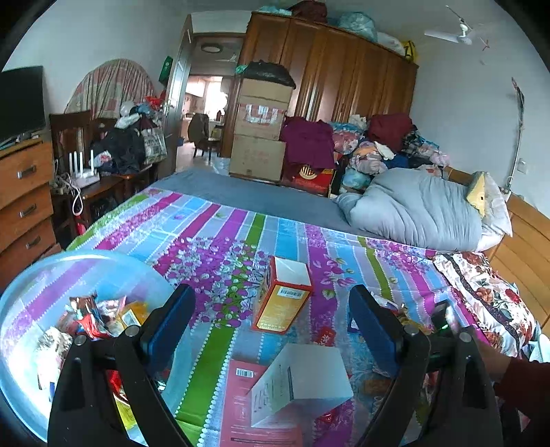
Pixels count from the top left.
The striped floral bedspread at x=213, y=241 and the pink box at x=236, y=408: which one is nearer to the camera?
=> Closer: the pink box
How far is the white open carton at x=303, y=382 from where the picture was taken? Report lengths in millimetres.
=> It's about 140 millimetres away.
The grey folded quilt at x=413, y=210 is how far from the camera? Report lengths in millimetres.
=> The grey folded quilt at x=413, y=210 sits about 921 millimetres away.
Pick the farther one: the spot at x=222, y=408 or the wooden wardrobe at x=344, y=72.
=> I'd go with the wooden wardrobe at x=344, y=72.
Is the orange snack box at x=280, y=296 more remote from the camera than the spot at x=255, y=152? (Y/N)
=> N.
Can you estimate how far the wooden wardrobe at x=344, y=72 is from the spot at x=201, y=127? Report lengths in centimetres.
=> About 291.6 centimetres.
